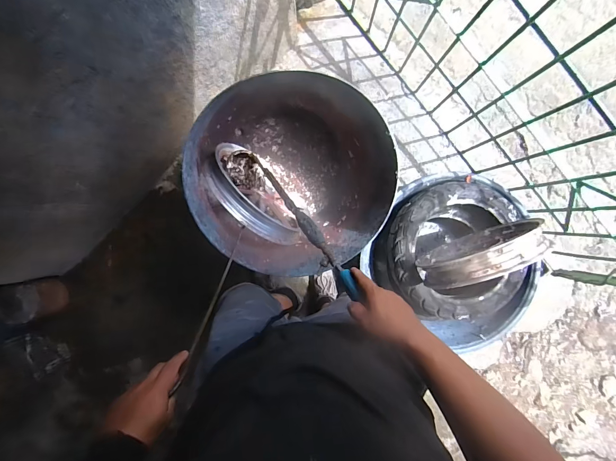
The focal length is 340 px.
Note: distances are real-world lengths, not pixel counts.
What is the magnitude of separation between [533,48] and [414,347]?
1.477m

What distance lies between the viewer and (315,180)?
1.260 metres

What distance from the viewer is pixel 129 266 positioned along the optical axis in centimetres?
139.2

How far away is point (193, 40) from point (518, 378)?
1853mm

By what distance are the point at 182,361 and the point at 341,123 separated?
91.6cm

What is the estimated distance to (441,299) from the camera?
1169mm

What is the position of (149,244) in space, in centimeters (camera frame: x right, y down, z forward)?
(-64.7, 5.7, 139.3)

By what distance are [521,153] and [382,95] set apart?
70.9 centimetres

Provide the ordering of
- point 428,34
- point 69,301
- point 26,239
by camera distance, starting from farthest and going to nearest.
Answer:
point 428,34 → point 69,301 → point 26,239

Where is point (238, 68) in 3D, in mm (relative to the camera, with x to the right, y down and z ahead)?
(-242, -565, 1193)

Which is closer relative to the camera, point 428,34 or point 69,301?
point 69,301

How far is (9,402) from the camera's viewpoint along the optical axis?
1286 mm

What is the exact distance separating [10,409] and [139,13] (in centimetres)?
149.6

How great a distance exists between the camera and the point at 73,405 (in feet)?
4.668

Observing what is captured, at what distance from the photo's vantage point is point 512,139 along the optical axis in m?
1.537

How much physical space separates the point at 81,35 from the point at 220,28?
394 millimetres

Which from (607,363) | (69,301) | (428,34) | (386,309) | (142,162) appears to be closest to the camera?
(386,309)

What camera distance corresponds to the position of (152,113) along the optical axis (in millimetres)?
1022

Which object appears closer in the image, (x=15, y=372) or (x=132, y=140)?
(x=132, y=140)

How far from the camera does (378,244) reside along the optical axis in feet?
4.330

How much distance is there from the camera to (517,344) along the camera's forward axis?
1553 millimetres

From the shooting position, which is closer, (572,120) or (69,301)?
(69,301)

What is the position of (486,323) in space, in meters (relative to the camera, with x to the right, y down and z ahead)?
(0.683, 0.357, 1.294)
